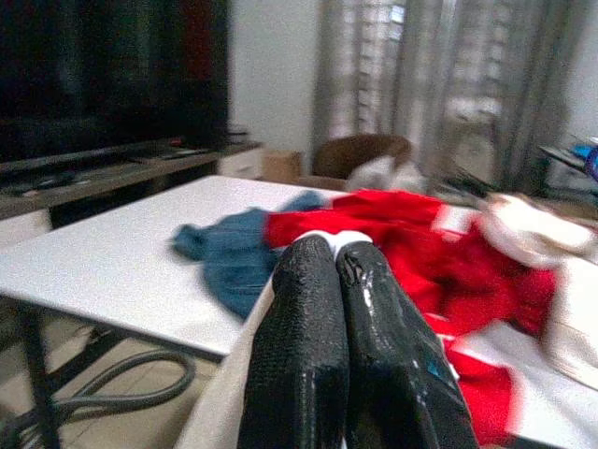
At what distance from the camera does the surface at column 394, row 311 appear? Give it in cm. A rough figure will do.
Its depth is about 7 centimeters.
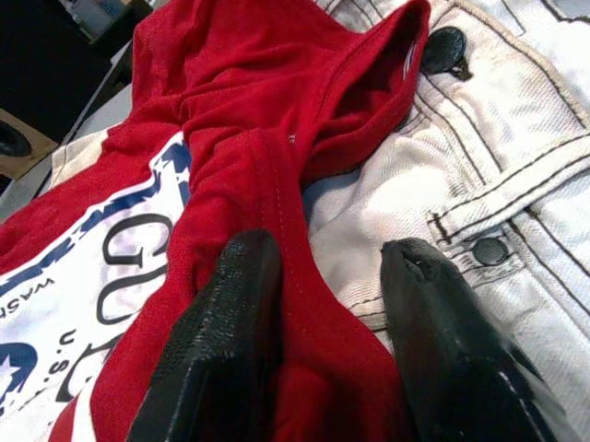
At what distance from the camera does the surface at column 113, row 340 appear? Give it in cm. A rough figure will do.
Its depth is about 14 centimeters.
